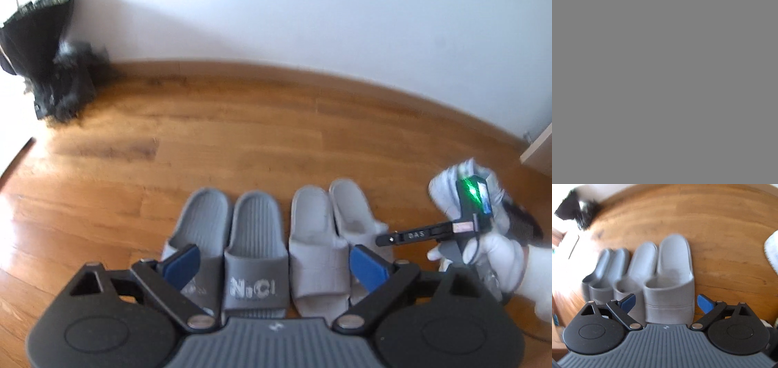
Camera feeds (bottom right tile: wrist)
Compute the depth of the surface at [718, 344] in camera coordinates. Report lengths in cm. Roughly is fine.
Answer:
4 cm
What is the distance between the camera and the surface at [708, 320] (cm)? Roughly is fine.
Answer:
7 cm
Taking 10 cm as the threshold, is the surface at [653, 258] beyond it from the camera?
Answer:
Yes
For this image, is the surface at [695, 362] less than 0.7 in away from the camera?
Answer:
No
